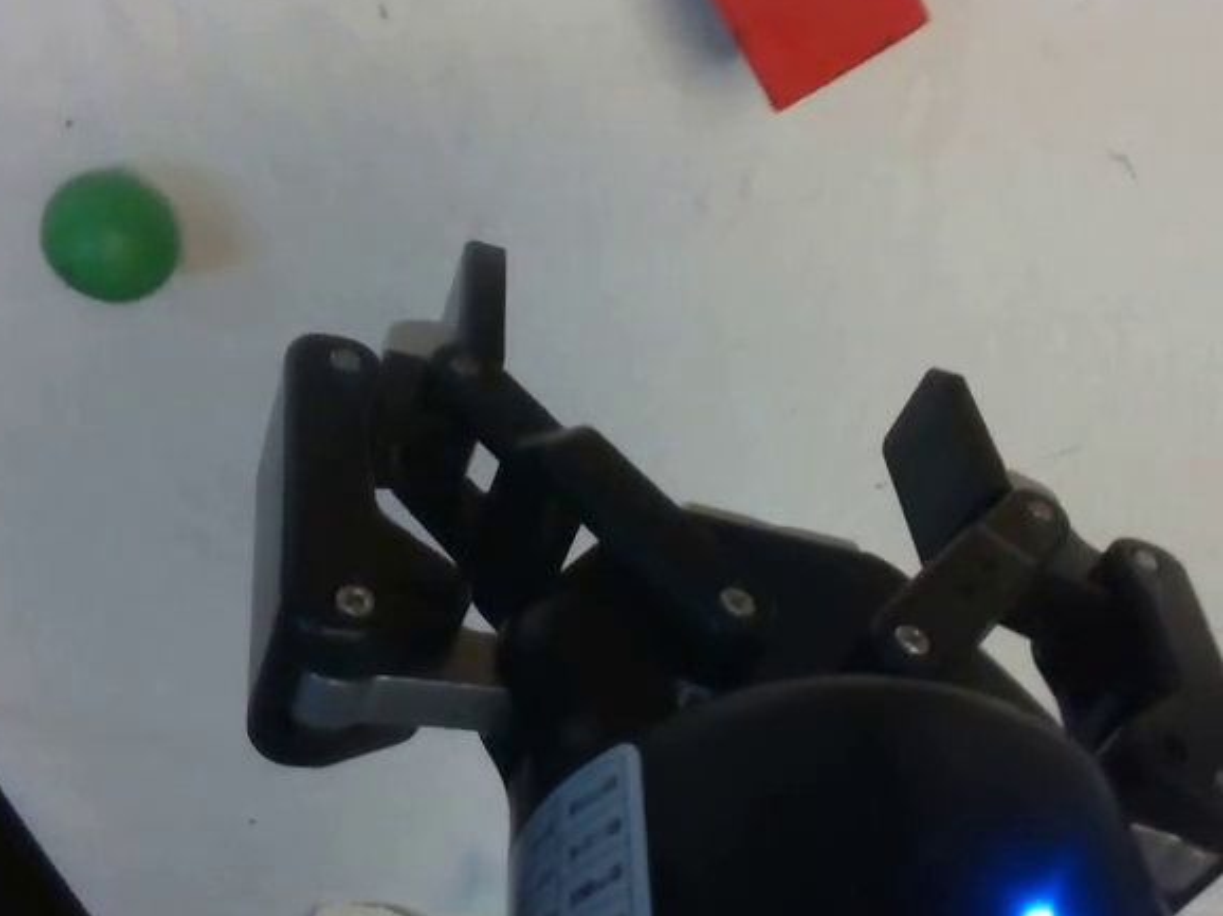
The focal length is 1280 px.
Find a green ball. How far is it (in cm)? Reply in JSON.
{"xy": [111, 235], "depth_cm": 41.9}
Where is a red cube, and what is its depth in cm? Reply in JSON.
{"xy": [817, 30], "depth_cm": 36.6}
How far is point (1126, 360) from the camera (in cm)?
50.9
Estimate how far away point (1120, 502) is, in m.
0.560
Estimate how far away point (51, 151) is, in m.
0.438
